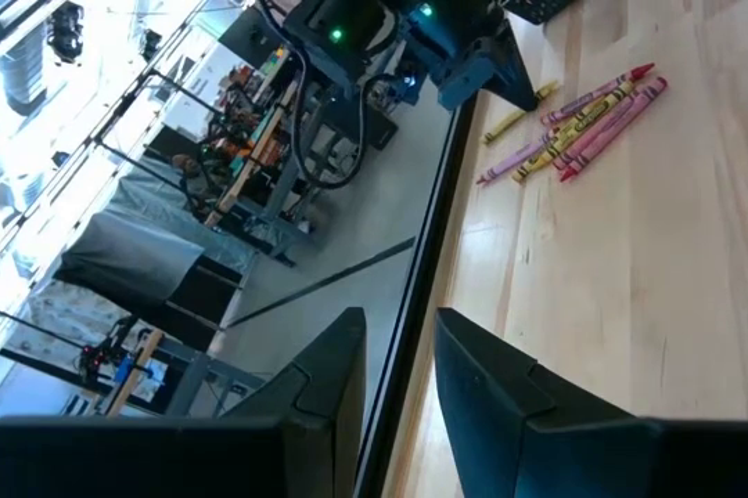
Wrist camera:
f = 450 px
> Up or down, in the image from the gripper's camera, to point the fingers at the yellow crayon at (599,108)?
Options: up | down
up
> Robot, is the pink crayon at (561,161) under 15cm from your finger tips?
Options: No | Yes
No
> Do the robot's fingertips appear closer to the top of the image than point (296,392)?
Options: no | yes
yes
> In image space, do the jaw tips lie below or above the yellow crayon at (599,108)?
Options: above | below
below
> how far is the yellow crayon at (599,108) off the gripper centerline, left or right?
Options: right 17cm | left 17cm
right 17cm
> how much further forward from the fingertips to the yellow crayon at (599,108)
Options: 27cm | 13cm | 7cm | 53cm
27cm
